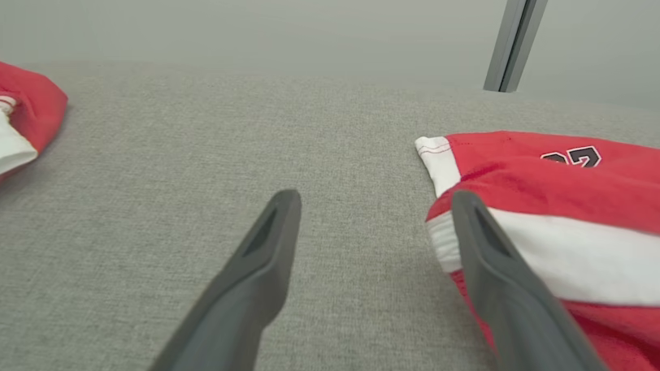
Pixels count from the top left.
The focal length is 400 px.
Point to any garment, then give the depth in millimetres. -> [641, 275], 114 mm
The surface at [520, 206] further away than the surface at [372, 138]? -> Nope
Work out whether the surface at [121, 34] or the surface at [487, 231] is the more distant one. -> The surface at [121, 34]
